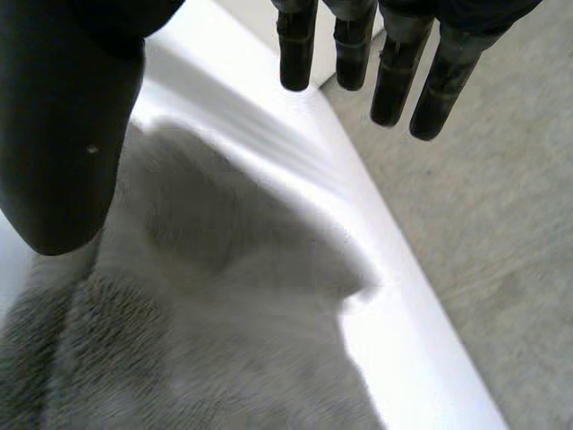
[INFO] more distant of the point at x=320, y=47 / the point at x=393, y=393: the point at x=320, y=47
[INFO] viewer distance to the point at x=297, y=134: 556 millimeters
[INFO] the point at x=485, y=219 depth: 576 millimeters
[INFO] camera range to the point at x=511, y=253: 541 millimeters
[INFO] distance from camera to the point at x=551, y=176: 530 millimeters
[INFO] the point at x=350, y=104 depth from viewpoint: 817 millimeters
